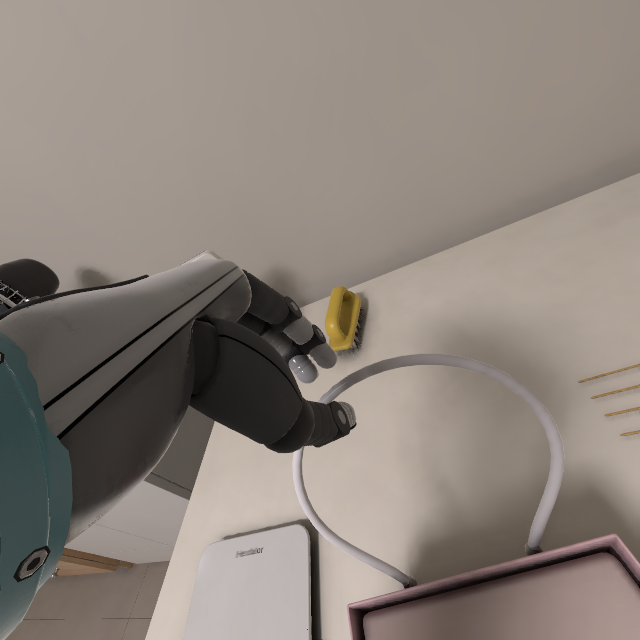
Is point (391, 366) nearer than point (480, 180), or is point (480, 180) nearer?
point (391, 366)

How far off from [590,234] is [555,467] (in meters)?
0.492

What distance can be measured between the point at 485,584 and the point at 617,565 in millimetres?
78

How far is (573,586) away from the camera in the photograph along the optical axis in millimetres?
177

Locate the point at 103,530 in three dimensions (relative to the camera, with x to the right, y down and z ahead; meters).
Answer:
(-0.650, 0.632, 0.863)

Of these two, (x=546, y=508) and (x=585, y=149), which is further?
(x=585, y=149)

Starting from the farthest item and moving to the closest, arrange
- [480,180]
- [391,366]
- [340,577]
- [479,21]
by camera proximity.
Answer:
[480,180]
[479,21]
[340,577]
[391,366]

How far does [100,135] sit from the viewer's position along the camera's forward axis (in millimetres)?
552

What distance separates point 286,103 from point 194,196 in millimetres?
267

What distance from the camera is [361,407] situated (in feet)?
1.510

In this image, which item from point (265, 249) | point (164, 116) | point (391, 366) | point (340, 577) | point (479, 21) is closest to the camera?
point (391, 366)

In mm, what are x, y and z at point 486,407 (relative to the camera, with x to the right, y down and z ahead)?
(216, 114, 373)

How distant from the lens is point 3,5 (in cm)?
44.1

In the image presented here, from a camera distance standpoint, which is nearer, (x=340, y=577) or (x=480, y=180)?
(x=340, y=577)

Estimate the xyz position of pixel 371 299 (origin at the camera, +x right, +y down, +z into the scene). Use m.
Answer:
(0.115, -0.046, 0.639)

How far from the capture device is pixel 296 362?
0.614 ft

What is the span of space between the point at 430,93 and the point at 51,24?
2.041 ft

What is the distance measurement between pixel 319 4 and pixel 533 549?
692 mm

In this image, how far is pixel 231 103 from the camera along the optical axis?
0.515m

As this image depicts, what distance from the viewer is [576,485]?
0.285 meters

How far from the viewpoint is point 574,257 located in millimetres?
468

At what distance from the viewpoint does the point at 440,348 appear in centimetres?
46.7

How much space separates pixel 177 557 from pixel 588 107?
1007 mm
